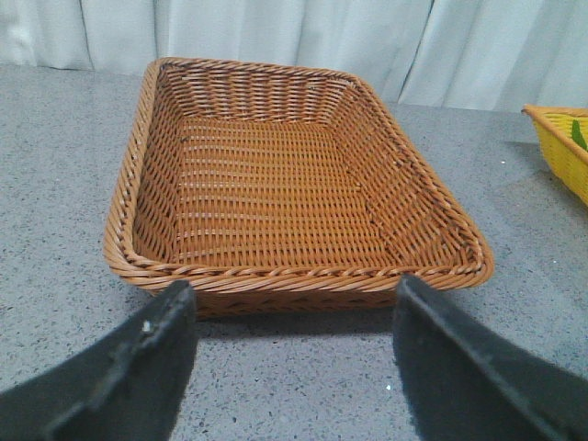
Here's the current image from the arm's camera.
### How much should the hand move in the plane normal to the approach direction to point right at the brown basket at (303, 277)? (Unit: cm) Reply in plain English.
Shift 0.7 cm to the right and 5.8 cm down.

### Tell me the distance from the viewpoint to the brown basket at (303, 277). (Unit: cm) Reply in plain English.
It's roughly 25.6 cm from the lens.

